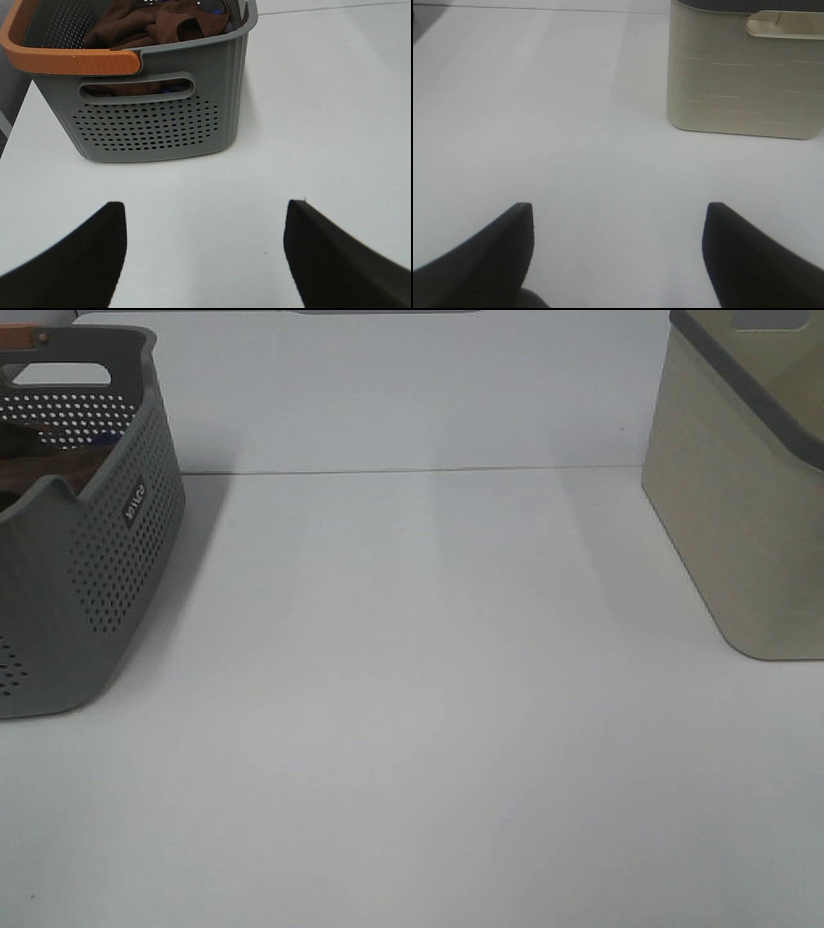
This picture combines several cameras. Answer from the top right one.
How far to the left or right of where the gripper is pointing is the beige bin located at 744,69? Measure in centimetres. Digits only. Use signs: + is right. +14.6
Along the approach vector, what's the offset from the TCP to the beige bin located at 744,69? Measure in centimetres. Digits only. 26.3
